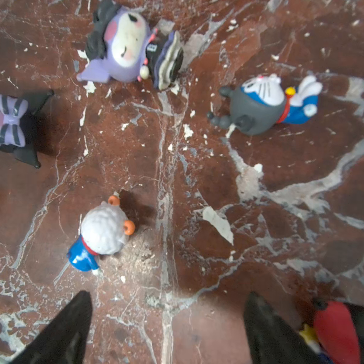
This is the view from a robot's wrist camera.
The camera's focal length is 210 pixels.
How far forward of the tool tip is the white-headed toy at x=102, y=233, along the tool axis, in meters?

Approximately 0.038 meters.

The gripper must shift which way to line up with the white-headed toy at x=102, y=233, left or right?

Left.

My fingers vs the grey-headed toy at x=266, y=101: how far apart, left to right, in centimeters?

5.3 centimeters right.

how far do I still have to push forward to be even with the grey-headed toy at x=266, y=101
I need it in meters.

Approximately 0.049 meters.

